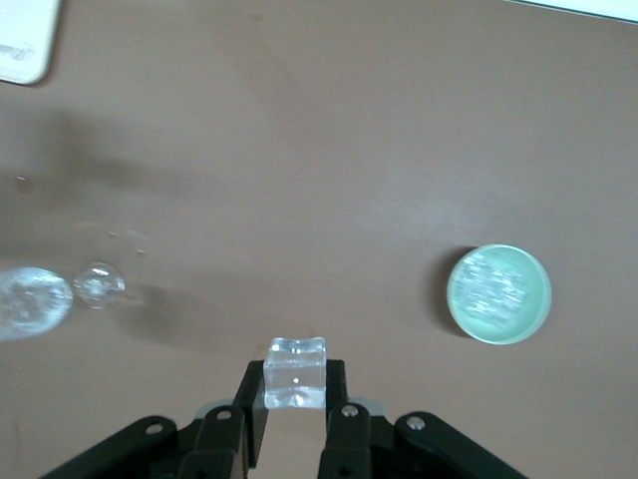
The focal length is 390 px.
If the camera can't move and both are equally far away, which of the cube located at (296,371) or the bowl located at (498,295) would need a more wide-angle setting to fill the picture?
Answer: the bowl
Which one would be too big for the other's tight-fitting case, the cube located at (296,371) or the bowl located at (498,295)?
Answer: the bowl
